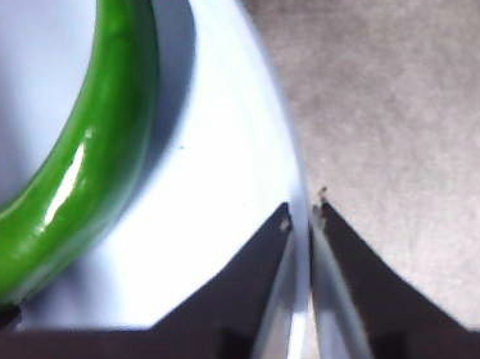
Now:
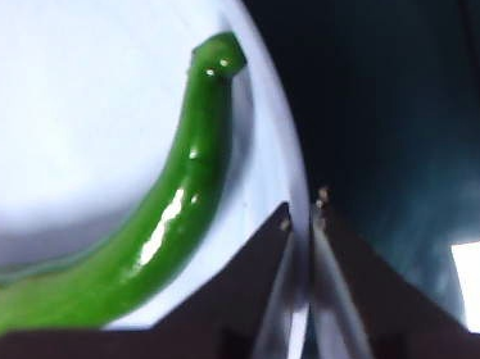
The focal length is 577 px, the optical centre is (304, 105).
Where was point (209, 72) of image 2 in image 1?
moved
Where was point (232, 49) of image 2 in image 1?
moved
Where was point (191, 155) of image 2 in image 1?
moved
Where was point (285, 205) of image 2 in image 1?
on the gripper
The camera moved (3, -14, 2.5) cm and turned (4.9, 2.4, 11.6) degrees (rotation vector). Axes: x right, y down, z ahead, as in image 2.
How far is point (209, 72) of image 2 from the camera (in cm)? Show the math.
Match in image 1: it moved, so can't triangulate
Estimated depth ≈ 13.9 cm
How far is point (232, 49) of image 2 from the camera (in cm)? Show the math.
Match in image 1: it moved, so can't triangulate
Estimated depth ≈ 13.6 cm
